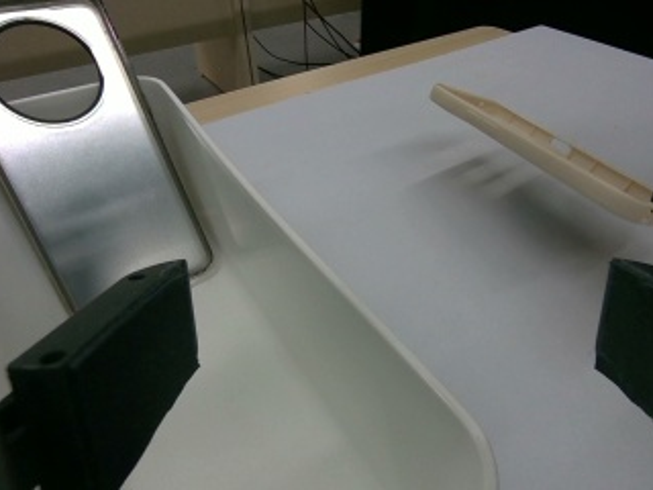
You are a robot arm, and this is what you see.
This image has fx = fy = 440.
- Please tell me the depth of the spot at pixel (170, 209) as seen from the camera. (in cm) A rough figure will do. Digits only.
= 27
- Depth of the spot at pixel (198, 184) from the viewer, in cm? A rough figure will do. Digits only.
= 26
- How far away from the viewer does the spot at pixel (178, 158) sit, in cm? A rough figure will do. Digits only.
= 28
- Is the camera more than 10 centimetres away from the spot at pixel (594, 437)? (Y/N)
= Y
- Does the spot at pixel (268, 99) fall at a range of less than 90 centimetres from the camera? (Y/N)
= Y
